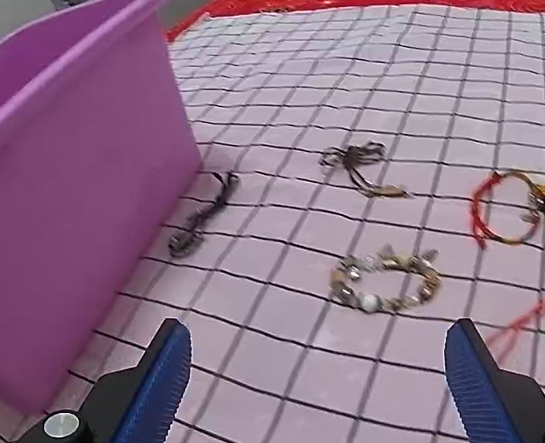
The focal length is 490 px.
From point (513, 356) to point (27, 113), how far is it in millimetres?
326

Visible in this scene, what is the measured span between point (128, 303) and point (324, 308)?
15.7 cm

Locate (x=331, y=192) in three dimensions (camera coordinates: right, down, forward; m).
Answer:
(0.050, -0.024, 0.409)

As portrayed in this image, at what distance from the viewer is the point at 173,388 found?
0.106m

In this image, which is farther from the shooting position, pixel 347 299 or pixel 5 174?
pixel 347 299

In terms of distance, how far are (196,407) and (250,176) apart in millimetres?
226

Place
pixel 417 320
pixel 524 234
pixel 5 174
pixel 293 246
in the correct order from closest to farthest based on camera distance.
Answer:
pixel 5 174 < pixel 417 320 < pixel 524 234 < pixel 293 246

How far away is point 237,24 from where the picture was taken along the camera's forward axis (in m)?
0.802

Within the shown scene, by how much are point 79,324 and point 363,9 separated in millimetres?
625

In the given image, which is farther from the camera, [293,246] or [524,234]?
[293,246]

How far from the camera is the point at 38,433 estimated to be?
7.3 cm

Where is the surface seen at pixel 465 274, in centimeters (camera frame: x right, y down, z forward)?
(13.3, 3.7, 31.5)

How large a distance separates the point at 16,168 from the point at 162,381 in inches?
8.96

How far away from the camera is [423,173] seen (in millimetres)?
396

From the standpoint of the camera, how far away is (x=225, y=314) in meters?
0.340

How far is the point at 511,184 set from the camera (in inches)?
14.13

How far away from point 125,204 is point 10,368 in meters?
0.159

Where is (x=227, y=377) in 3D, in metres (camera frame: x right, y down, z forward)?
(-0.031, 0.101, 0.304)

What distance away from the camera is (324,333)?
0.311m

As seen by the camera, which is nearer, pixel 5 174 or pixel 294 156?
pixel 5 174

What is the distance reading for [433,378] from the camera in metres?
0.266

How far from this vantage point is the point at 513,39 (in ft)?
1.774

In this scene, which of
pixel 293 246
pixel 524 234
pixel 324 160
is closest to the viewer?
pixel 524 234
